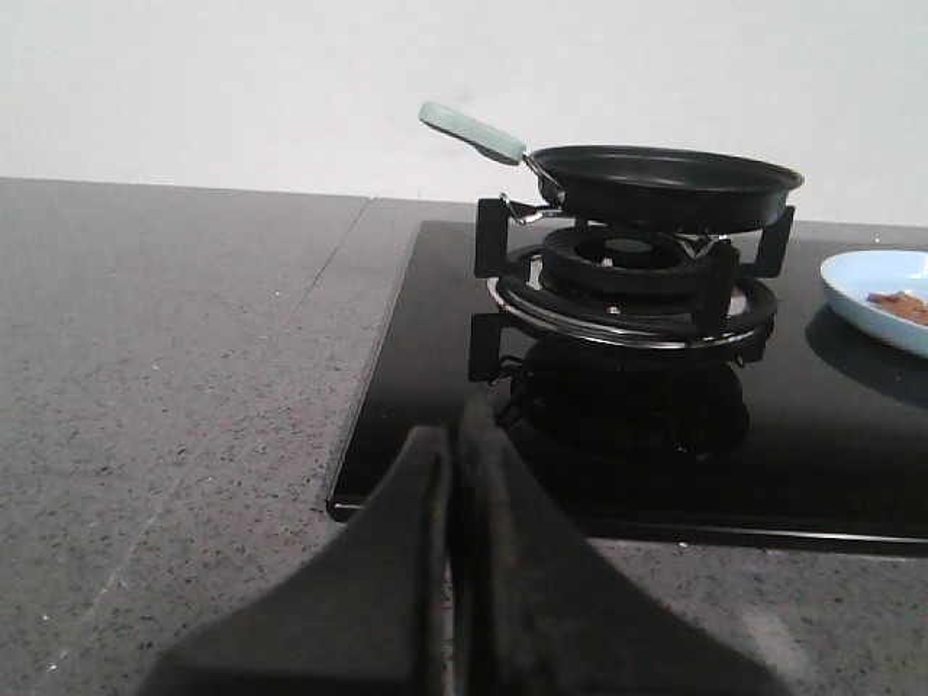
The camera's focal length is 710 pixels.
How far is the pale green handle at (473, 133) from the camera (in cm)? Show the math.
Physical size ~ 6.4 cm
Endpoints: (420, 107), (523, 158)
Apparent size = sqrt((523 - 420)**2 + (158 - 107)**2) = 115 px
Distance = focal length * physical size / apparent size = 710 * 6.4 / 115 = 39.5 cm
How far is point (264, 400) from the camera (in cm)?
33.6
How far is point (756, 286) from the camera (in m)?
0.478
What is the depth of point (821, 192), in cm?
72.8
